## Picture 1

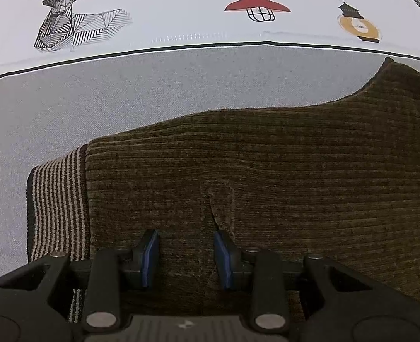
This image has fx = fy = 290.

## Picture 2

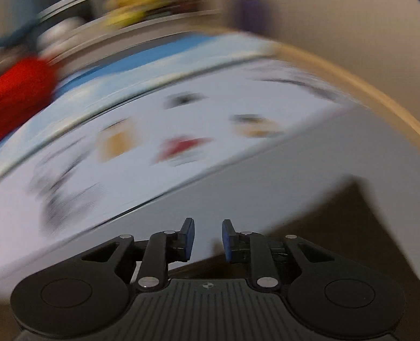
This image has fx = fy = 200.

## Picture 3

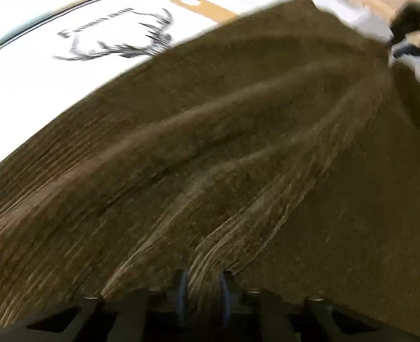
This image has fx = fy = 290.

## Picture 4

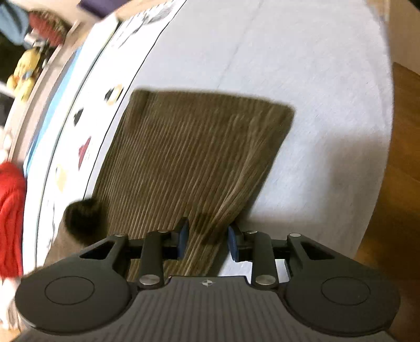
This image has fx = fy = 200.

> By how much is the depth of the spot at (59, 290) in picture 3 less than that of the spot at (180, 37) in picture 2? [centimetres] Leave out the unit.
81.2
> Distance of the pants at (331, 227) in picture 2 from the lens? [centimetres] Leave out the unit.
20.8
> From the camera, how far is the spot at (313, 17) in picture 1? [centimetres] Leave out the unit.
30.4
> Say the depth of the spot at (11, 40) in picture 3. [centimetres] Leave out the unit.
29.3
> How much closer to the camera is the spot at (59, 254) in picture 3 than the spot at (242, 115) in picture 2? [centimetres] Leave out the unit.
23.6
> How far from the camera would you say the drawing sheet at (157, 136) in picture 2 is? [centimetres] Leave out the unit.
36.3
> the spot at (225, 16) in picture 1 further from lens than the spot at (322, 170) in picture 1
yes
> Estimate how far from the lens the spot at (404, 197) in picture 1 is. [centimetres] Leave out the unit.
19.0
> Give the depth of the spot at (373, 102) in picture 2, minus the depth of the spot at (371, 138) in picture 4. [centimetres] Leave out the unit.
21.8
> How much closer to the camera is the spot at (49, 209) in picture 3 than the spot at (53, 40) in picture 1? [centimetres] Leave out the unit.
13.2
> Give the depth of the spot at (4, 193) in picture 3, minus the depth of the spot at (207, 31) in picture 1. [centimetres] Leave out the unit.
-12.8
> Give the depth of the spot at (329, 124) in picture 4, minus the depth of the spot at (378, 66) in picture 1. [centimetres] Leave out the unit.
-13.1
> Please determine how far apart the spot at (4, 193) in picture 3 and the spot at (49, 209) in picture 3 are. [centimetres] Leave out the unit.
4.6
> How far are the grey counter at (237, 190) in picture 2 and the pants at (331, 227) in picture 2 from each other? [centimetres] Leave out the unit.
13.5
